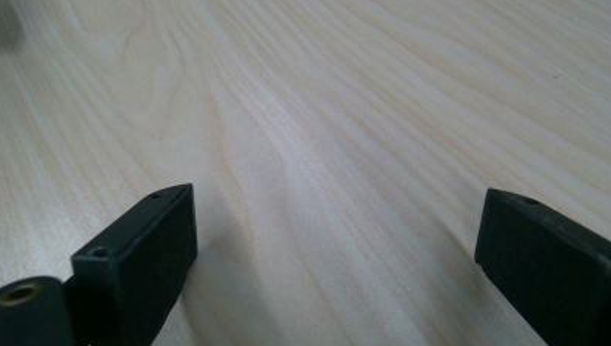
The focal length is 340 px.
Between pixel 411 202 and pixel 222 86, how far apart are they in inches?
3.34

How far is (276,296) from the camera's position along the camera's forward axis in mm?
95

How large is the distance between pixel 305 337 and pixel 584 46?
0.18 meters

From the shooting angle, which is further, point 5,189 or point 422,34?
point 422,34

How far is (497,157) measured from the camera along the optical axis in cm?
12.3

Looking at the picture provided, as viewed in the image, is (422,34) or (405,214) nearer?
(405,214)

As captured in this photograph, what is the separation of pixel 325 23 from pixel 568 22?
4.76 inches

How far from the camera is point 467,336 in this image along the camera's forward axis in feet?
0.30

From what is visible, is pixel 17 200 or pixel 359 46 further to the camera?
pixel 359 46

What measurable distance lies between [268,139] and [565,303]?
0.09 m

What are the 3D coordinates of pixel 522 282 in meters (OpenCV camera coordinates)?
(0.047, 0.024, 0.072)

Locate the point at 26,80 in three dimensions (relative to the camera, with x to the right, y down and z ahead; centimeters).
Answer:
(-11.1, -3.7, 13.2)

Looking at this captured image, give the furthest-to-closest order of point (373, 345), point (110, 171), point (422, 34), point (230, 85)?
point (422, 34), point (230, 85), point (110, 171), point (373, 345)

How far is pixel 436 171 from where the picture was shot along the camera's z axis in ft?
0.39

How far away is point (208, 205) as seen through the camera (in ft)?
0.35

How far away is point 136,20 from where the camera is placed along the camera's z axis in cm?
15.2

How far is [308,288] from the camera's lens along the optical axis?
9.7 centimetres

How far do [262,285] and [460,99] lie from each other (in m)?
0.11

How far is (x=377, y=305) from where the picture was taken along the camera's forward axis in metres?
0.10

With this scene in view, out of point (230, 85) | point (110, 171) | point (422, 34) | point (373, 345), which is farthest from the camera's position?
point (422, 34)

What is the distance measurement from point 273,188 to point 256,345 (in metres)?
0.05

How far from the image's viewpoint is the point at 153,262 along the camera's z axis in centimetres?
6.5

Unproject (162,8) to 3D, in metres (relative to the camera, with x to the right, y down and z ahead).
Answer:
(-0.068, -0.078, 0.157)
